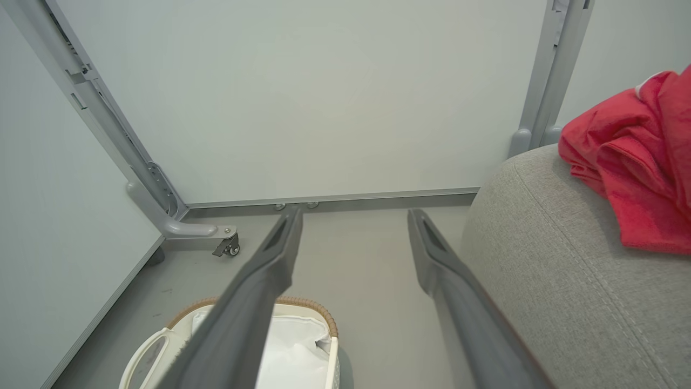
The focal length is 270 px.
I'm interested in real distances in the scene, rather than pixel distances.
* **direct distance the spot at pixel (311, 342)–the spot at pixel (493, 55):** 63.5cm
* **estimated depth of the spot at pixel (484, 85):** 55.1cm
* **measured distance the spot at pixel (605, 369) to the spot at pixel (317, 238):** 63.5cm
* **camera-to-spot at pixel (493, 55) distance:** 51.6cm
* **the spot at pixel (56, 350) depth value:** 47.1cm
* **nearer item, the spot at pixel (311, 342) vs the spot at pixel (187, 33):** the spot at pixel (311, 342)
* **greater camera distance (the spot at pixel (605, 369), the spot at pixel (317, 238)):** the spot at pixel (317, 238)
